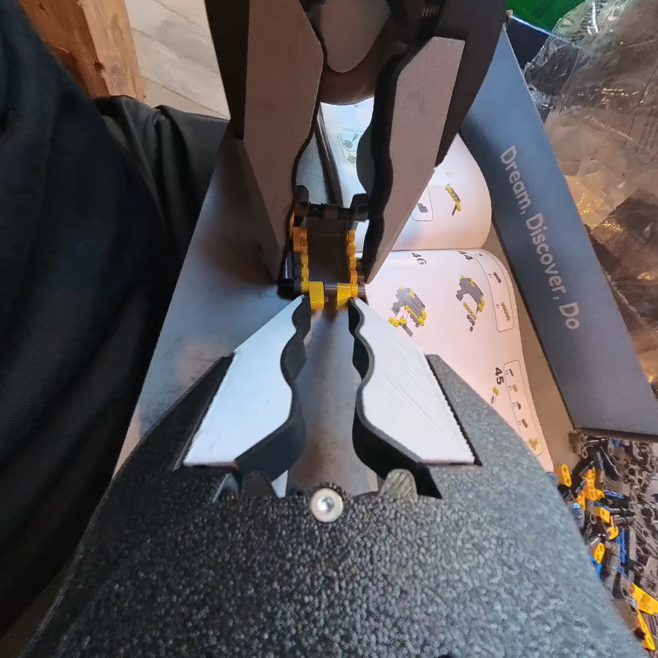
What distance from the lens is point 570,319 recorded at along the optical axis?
0.693ft

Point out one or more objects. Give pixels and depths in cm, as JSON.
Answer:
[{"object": "grey tabletop", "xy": [214, 313], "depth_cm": 13.6}]

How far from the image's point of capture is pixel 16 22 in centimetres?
9.7

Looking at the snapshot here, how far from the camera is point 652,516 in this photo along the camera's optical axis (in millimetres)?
231

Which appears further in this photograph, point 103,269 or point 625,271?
point 625,271

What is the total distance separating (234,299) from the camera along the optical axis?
0.463 ft

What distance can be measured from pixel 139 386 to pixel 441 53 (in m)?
0.181

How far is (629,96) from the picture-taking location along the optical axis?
0.193 metres

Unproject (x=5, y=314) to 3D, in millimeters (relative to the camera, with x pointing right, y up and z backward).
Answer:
(-101, 4, -86)

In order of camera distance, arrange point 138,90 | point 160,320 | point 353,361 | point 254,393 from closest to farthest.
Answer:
point 254,393 < point 353,361 < point 160,320 < point 138,90

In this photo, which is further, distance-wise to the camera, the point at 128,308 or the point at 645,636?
the point at 645,636

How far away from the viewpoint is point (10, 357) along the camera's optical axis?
0.286 ft

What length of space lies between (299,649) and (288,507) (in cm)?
1.8

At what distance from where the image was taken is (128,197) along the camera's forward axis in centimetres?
13.7

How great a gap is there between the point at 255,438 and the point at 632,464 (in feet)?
1.101

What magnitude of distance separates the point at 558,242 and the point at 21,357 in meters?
0.304

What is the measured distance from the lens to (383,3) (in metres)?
0.101

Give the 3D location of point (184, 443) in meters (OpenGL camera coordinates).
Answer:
(-0.035, -0.028, -0.067)
